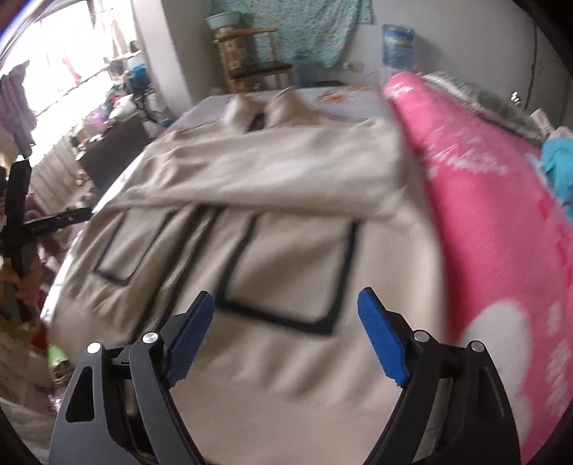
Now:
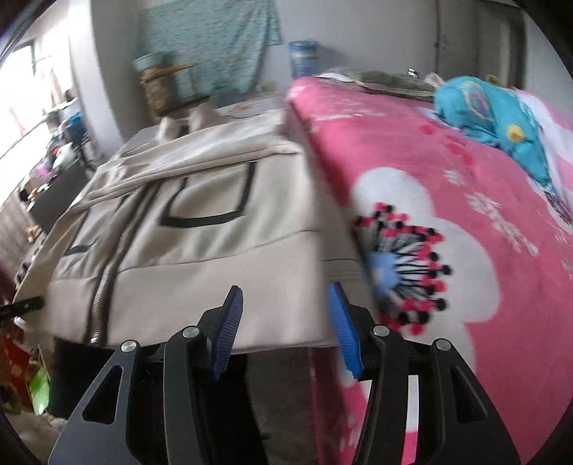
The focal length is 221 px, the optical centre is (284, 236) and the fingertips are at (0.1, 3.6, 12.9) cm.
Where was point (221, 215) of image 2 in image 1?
[302, 319]
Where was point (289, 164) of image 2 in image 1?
[410, 253]
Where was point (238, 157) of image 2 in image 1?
[335, 207]
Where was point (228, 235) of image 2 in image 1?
[308, 365]
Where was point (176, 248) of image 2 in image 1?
[234, 353]
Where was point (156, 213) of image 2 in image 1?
[211, 270]
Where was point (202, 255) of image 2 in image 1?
[268, 386]
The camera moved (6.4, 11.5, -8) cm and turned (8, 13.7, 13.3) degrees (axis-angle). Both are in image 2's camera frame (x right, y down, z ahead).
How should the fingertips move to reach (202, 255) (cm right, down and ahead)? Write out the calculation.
Match in image 1: (268, 386)
Lens distortion: too large to triangulate
Estimated depth: about 20.6 cm
Right of the camera: about -8.0 cm
Down from the camera: about 1.8 cm
From the fingertips = (right, down, depth) - fingertips = (-8.0, 1.8, 20.6) - (0.1, 3.6, 12.9) = (-8.1, -1.8, 7.7) cm
Is that point where the fingertips would close? no
